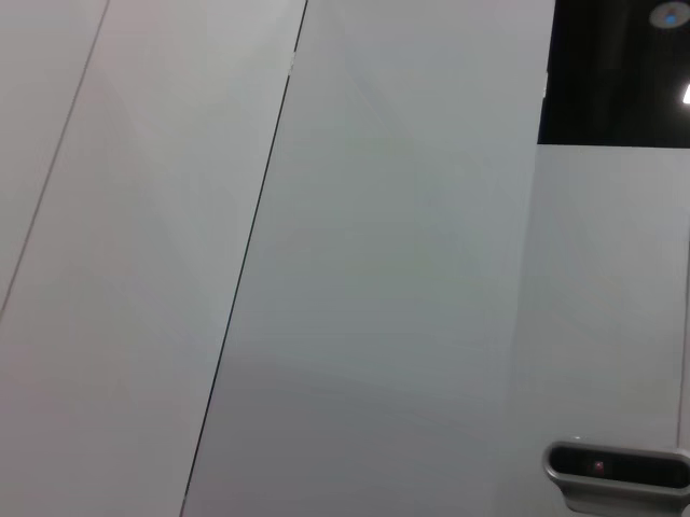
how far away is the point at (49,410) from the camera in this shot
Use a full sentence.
Relative to the camera, the point at (49,410) sits at a depth of 59.2 centimeters.
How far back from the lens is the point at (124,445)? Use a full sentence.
Measured from the camera, the point at (124,445) is 70.6 centimeters away.
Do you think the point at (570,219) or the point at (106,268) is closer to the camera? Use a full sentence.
Out of the point at (570,219) and the point at (106,268), closest to the camera is the point at (106,268).
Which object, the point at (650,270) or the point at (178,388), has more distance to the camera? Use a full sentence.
Ranking the point at (650,270) and the point at (178,388) by depth, the farther comes out as the point at (650,270).
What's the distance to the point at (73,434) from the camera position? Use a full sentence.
Measured from the camera, the point at (73,434) is 62.7 centimeters away.
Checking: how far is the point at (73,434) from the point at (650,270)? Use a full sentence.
The direct distance between the point at (73,434) and the point at (650,270) works out to 118.7 centimeters.
